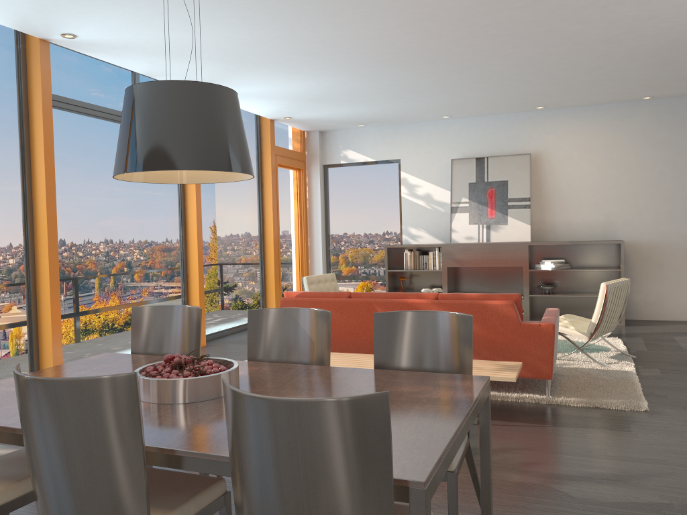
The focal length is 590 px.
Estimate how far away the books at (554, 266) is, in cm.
857.6
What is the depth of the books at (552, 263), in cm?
857.5
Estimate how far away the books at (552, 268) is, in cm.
857.7
